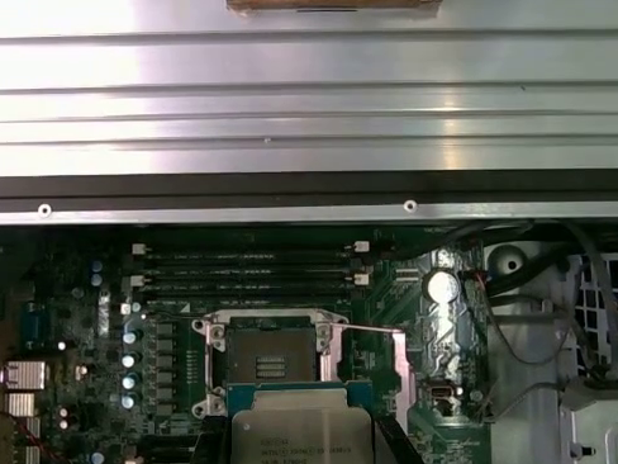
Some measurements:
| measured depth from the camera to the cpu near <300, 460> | 14.4cm |
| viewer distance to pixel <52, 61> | 35.4cm |
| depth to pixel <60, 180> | 18.3cm |
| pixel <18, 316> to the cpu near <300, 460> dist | 24.5cm |
